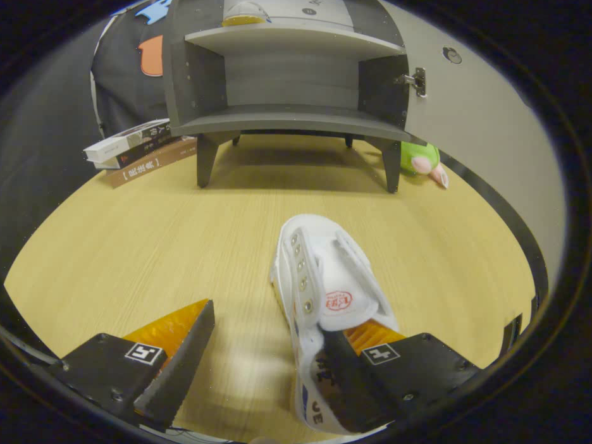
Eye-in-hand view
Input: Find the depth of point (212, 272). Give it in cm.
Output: Roughly 19.1 centimetres
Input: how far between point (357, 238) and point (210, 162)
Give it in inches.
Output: Roughly 10.7 inches
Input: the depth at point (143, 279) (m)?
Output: Roughly 0.167 metres
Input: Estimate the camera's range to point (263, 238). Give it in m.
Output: Roughly 0.240 metres
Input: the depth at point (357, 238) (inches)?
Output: Roughly 9.9 inches
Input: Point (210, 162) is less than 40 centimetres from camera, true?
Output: Yes
